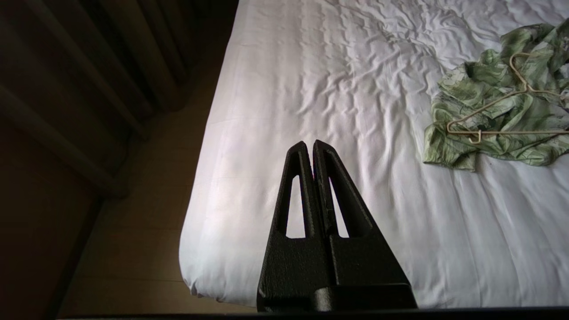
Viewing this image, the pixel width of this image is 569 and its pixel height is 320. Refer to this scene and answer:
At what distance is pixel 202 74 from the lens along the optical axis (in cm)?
167.1

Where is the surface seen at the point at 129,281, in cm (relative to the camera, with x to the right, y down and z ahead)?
(-62.3, 47.2, 114.5)

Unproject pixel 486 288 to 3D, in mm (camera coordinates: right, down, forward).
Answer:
(344, 211, 481)

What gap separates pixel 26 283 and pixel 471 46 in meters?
1.648

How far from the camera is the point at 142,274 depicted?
3.710 ft

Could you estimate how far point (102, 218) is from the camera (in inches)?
51.14

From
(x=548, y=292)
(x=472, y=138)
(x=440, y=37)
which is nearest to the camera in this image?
(x=548, y=292)

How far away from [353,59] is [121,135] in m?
1.186

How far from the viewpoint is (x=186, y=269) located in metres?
0.530

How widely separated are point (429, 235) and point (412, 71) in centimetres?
44.2

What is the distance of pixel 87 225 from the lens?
1271 mm

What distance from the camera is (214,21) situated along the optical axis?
76.75 inches

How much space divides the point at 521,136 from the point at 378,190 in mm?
329

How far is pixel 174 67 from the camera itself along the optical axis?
151.2 cm

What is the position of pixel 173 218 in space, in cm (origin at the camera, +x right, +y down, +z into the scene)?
(-46.8, 23.0, 120.8)

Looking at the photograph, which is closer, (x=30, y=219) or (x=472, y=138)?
(x=472, y=138)

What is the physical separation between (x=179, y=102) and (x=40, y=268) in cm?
89.0

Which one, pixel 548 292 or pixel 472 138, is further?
pixel 472 138

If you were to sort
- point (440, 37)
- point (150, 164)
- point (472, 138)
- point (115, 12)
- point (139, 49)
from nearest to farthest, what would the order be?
point (472, 138), point (440, 37), point (115, 12), point (139, 49), point (150, 164)

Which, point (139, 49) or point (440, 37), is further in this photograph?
point (139, 49)

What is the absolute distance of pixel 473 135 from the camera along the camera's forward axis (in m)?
0.601

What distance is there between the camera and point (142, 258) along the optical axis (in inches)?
45.71

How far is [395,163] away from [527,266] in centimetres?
28.3
